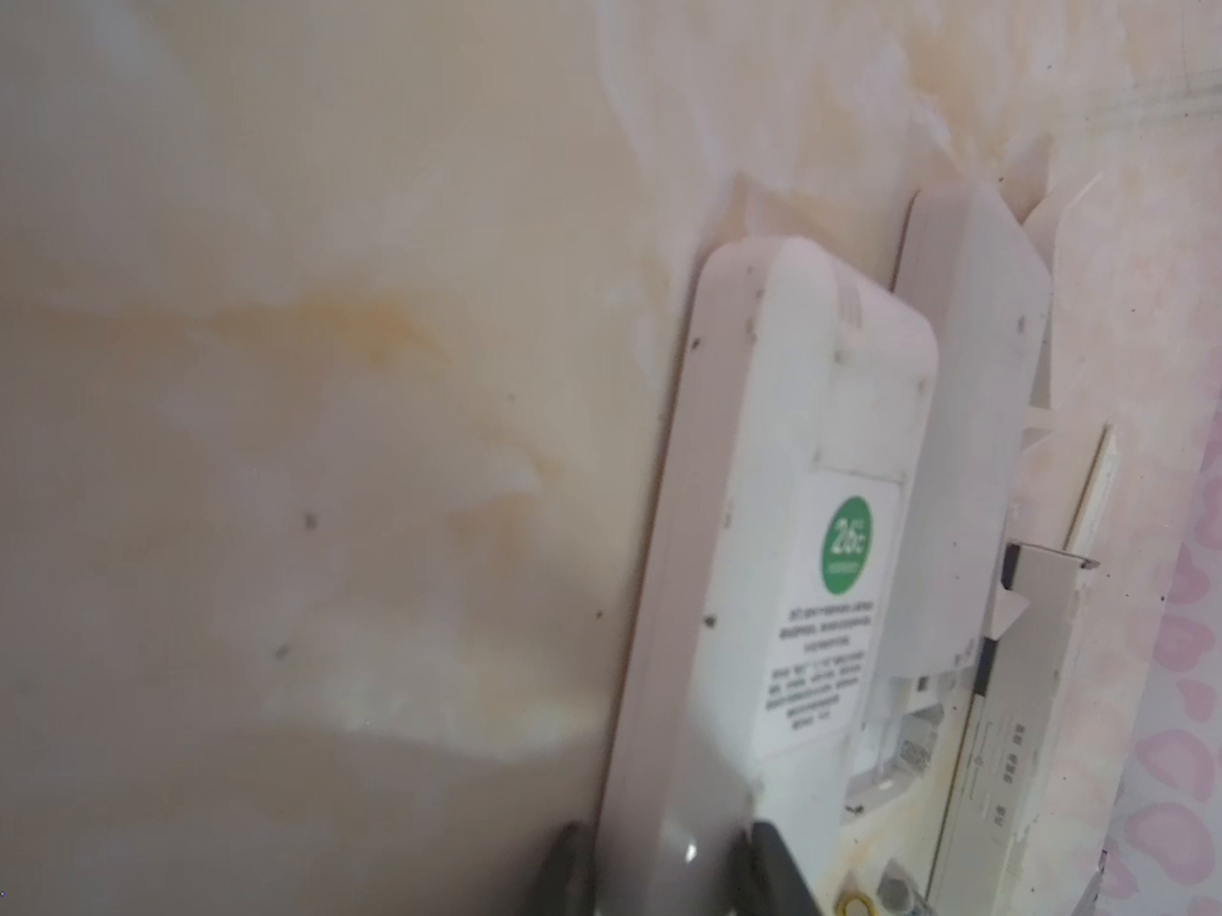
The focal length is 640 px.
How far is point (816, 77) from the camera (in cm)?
10.3
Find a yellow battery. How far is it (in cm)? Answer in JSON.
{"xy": [854, 908], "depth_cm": 17.4}
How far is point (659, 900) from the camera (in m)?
0.09
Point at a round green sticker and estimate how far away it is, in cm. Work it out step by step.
Position in the image: (849, 531)
Edges: (834, 593), (858, 497)
Apparent size = √((858 - 834)² + (593 - 497)²) = 99 px
True size ≈ 1.4 cm
Distance from the camera = focal length · true size / apparent size = 640 · 1.4 / 99 = 9.1 cm
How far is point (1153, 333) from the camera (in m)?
0.33
